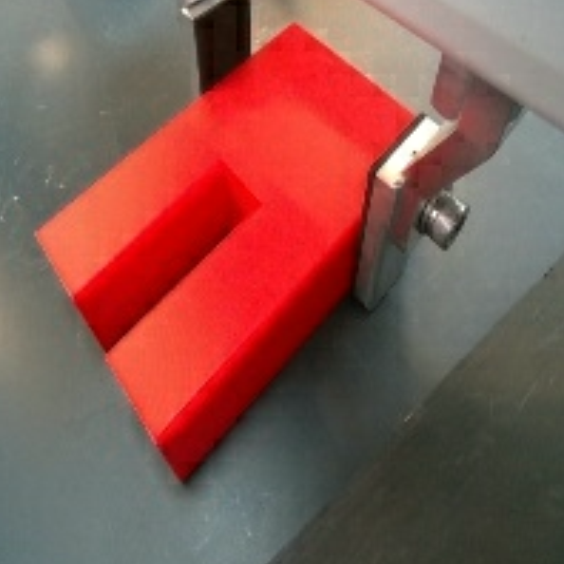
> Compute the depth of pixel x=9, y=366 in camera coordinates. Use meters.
Looks like 0.131 m.
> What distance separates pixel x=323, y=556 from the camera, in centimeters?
About 9.0 cm.
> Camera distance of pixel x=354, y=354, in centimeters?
12.7 cm from the camera.
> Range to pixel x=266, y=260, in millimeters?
Depth: 121 mm.
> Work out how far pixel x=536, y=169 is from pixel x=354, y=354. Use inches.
My estimate is 3.3 in.
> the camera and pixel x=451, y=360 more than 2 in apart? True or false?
True
